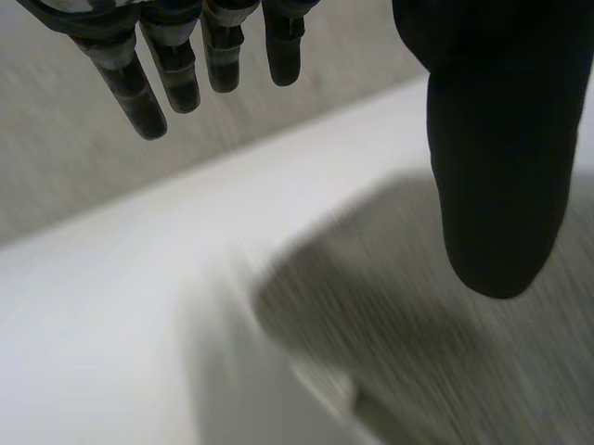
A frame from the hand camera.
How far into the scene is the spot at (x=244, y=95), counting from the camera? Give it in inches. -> Around 27 in.
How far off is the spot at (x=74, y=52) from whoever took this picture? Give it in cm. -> It's about 55 cm away.
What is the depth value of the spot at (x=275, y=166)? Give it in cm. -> About 56 cm from the camera.
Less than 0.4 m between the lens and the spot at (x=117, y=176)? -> No.
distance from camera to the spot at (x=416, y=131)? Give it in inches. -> I'd estimate 20 in.
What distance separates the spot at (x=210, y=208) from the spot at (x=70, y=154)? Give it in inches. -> Just about 12 in.
